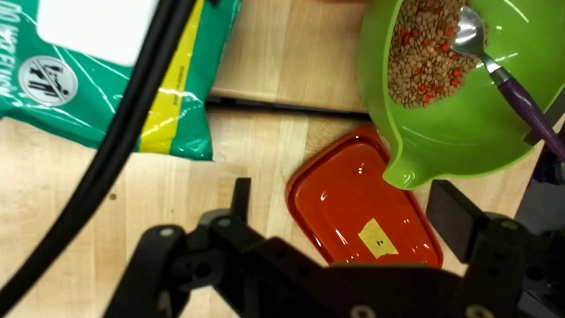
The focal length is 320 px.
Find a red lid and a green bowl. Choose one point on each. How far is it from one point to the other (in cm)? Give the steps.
Red lid: at (348, 194), depth ~ 33.2 cm
Green bowl: at (463, 137), depth ~ 30.3 cm
Gap in the image plane ~ 11.6 cm
Depth gap = 33.2 - 30.3 = 2.9 cm
Distance = sqrt(gap in the image plane**2 + depth gap**2) = sqrt(11.6**2 + 2.9**2) = 12.0 cm
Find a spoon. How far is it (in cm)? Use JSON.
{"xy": [514, 93], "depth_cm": 26.6}
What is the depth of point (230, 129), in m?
0.287
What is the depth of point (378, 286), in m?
0.087
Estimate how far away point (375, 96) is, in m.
0.223
